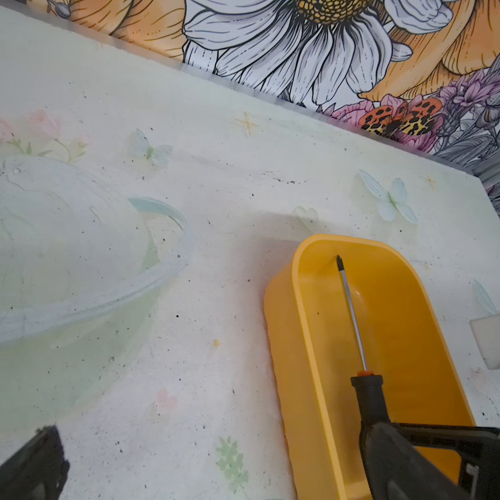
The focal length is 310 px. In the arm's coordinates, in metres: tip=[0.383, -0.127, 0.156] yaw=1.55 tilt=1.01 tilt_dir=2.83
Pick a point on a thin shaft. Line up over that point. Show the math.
Thin shaft: at (338, 255)
Going straight down, the gripper lands at: (129, 446)
Offset right in the picture ≈ 0.172 m
Offset up in the picture ≈ 0.150 m
Picture right, in the arm's axes = (cos(yaw), sin(yaw)) = (cos(1.55), sin(1.55)) = (0.021, 1.000)
Picture up, in the arm's axes = (-sin(yaw), cos(yaw)) = (-1.000, 0.021)
Move = offset right × picture right + offset up × picture up = 0.172 × (0.021, 1.000) + 0.150 × (-1.000, 0.021) = (-0.146, 0.175) m
Target = tip + move = (0.383, -0.127) + (-0.146, 0.175) = (0.237, 0.048) m
Length of the move = √((-0.146)² + 0.175²) = 0.228 m
Lined up before the move (within 0.02 m)? 0.228 ≥ 0.02, so no
